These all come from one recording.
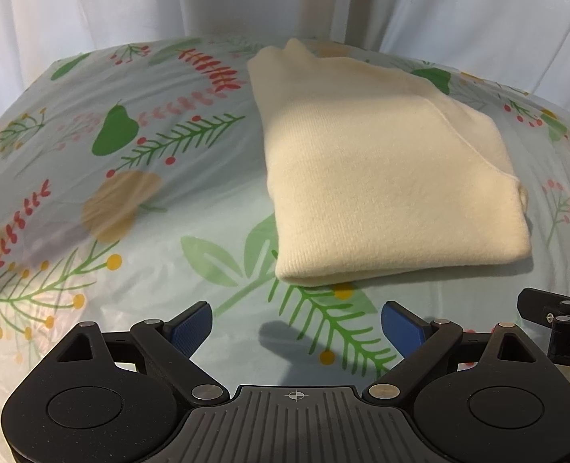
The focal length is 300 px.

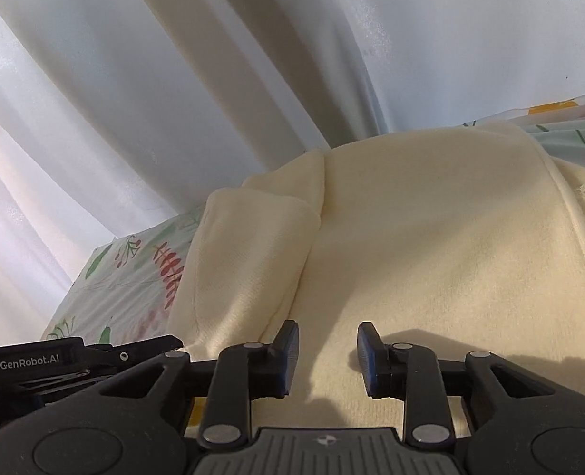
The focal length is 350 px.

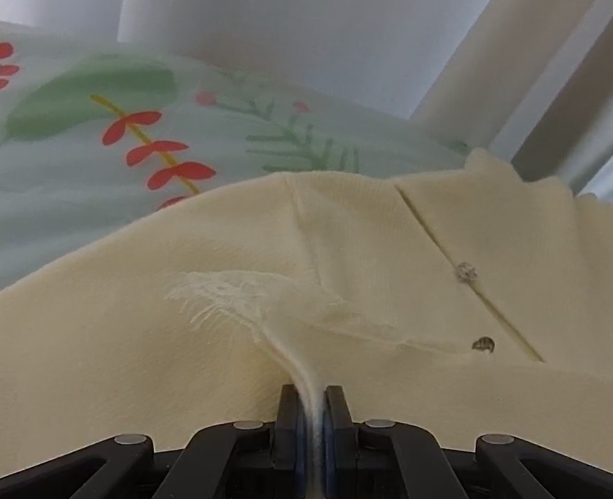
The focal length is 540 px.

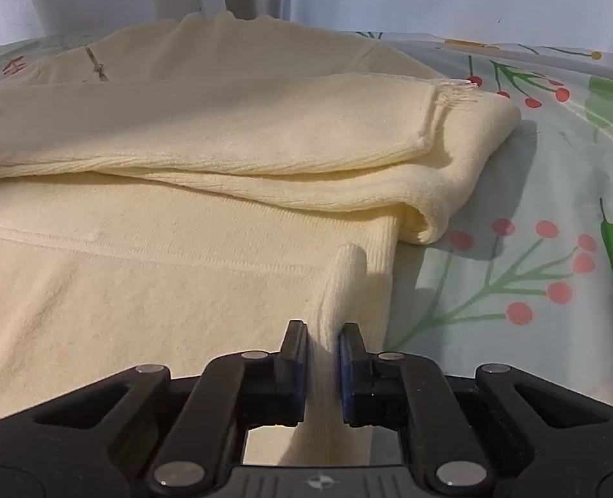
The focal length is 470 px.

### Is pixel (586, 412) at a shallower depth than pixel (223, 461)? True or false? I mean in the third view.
False

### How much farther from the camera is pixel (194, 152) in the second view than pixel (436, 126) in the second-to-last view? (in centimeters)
10.5 centimetres

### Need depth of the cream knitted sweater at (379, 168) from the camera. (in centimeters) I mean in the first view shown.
19.0 centimetres

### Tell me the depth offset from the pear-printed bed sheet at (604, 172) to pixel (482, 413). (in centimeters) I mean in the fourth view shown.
-15.1 centimetres

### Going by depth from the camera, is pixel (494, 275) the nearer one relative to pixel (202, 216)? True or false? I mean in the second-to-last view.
False

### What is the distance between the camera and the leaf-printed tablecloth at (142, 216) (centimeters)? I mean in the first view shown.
22.1 centimetres

